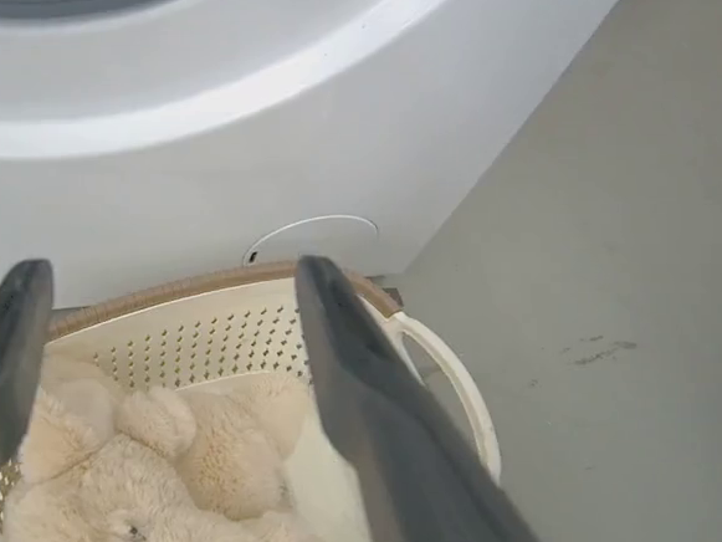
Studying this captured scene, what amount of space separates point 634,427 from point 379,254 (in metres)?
0.289

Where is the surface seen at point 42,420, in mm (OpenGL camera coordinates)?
(-170, -83, -303)

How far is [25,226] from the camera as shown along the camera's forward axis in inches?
14.17

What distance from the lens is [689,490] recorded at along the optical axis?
2.046ft

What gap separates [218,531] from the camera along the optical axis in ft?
1.060

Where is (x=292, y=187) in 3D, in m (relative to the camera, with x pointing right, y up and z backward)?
(-0.047, 0.057, -0.418)

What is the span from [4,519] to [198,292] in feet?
0.578

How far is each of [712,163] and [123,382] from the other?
2.558 feet

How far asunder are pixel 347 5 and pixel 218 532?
11.30 inches

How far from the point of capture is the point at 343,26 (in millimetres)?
329

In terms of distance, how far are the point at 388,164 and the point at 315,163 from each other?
0.055 metres

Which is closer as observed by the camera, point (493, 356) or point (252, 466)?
point (252, 466)

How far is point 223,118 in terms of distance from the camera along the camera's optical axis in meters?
0.338

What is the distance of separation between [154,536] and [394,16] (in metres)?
0.298

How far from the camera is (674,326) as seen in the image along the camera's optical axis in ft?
2.365

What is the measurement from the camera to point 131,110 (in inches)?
12.80

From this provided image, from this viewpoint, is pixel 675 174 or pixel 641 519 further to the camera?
pixel 675 174

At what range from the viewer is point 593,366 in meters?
0.662

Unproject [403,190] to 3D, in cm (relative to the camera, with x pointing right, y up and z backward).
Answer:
(2.8, 5.9, -46.8)

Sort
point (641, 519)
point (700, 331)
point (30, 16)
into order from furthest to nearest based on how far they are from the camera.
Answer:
point (700, 331) → point (641, 519) → point (30, 16)

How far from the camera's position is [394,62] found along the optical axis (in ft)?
1.127

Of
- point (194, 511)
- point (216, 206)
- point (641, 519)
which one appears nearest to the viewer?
point (194, 511)

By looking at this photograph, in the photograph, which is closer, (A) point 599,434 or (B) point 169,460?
(B) point 169,460
